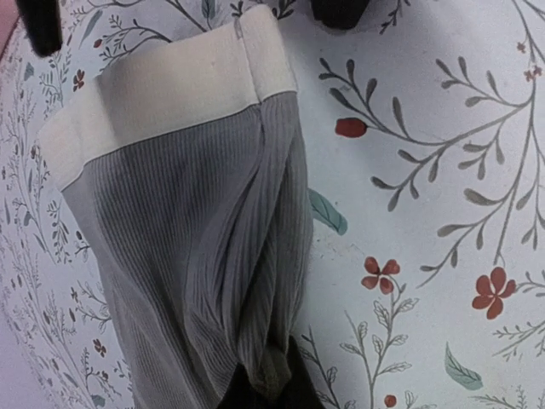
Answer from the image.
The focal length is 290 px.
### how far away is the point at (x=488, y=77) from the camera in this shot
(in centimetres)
The depth is 7.6 centimetres.

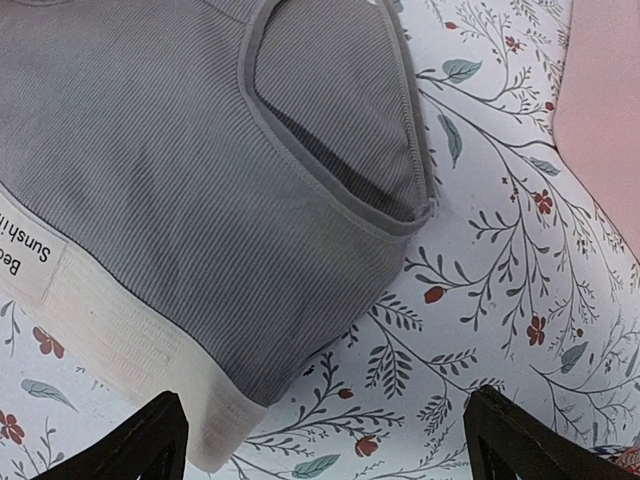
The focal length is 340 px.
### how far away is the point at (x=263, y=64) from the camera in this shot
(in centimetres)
The depth is 13.8 centimetres.

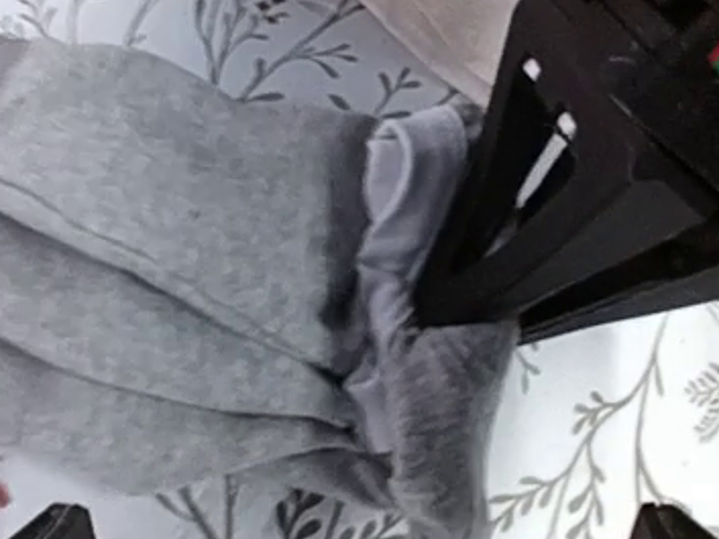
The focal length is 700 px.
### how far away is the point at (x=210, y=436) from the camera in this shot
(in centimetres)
The depth is 15.0 centimetres.

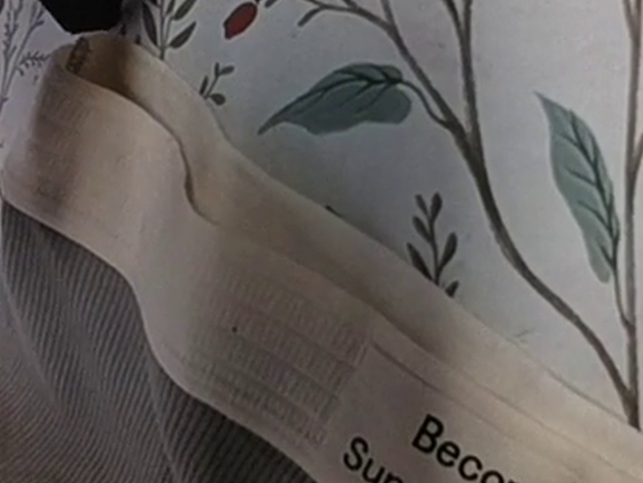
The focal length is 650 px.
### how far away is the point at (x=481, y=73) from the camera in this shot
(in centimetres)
The depth is 9.9 centimetres.

